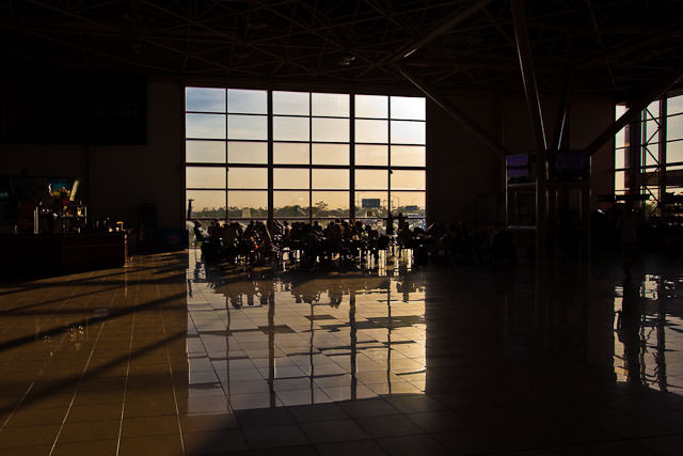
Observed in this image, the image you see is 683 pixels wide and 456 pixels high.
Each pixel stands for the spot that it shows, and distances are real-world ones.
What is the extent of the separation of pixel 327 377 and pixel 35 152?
2127cm

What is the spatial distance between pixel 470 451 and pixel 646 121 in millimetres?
26817

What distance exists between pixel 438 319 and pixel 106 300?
510 cm

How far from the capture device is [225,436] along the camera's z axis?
11.8ft

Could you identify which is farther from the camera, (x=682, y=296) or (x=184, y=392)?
(x=682, y=296)

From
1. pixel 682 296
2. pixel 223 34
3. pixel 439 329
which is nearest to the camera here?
pixel 439 329

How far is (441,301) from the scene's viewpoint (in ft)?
30.2

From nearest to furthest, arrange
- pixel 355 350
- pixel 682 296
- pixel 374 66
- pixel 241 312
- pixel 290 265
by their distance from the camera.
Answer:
1. pixel 355 350
2. pixel 241 312
3. pixel 682 296
4. pixel 290 265
5. pixel 374 66

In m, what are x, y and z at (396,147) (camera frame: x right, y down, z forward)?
(2.32, -3.38, 26.23)

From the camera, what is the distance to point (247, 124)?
24.7 meters

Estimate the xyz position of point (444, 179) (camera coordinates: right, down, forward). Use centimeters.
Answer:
(442, -206, 2662)

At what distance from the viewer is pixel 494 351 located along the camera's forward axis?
230 inches

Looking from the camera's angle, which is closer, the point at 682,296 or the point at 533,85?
the point at 682,296

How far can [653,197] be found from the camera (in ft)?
84.0

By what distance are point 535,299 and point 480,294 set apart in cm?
92

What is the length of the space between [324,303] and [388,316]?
4.73ft

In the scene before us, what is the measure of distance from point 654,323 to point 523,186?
10135 mm

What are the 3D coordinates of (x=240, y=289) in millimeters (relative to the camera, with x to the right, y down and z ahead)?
(-1738, 1067, 10703)

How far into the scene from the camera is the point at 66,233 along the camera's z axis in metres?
14.2

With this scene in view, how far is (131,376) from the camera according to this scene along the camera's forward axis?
4.96 metres

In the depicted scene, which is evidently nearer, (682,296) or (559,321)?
(559,321)

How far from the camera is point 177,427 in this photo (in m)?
3.73

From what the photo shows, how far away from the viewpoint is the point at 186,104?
2416 cm
